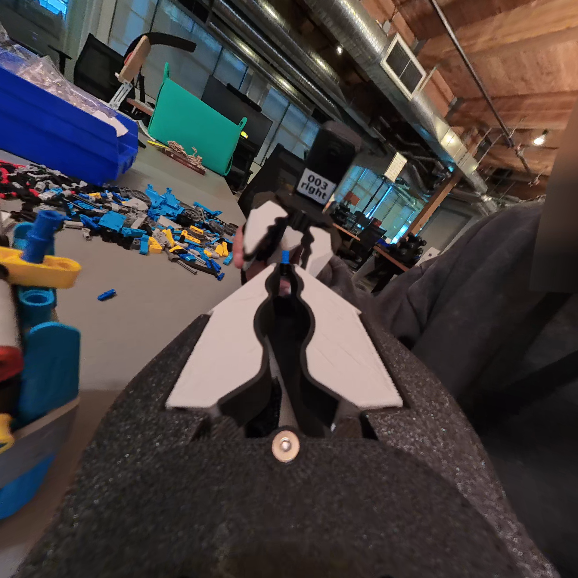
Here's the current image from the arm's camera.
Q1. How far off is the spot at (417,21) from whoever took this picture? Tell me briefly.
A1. About 10.5 ft.

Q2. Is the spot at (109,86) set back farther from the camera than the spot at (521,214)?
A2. yep

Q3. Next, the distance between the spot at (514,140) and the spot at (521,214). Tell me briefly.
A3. Estimated: 17.3 ft.

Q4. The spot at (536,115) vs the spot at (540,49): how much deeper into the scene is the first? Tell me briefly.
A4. The spot at (536,115) is 1.8 ft farther back.

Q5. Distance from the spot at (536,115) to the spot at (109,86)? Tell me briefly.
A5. Best guess: 17.2 ft.

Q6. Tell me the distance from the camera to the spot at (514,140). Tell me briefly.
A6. About 12.5 ft from the camera.

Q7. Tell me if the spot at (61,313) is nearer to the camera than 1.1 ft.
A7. yep

